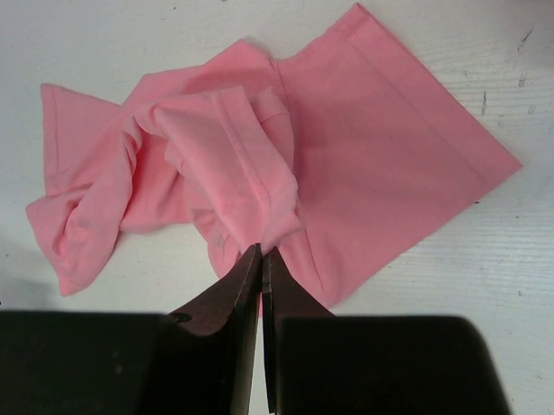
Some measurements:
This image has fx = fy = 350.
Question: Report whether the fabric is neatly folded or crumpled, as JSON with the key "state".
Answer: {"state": "crumpled"}

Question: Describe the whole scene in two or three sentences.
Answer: A piece of pink fabric lies on a pale, whitish surface, partly bunched up and partly spread out. A dark gripper reaches in from the bottom of the view, with its tips meeting at the fabric.

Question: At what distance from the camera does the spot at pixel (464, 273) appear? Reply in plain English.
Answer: The camera is separated from the spot at pixel (464, 273) by 26.5 cm.

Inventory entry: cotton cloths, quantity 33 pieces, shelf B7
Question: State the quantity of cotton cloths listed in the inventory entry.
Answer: 33 pieces

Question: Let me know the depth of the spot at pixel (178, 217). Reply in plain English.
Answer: By my estimate, the spot at pixel (178, 217) is 37.2 cm from the camera.

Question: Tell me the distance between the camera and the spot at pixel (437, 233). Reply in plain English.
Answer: Measured from the camera, the spot at pixel (437, 233) is 26.8 cm away.

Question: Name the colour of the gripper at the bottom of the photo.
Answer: Black

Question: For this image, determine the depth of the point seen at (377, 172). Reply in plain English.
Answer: The point seen at (377, 172) lies at roughly 27.9 cm from the camera.

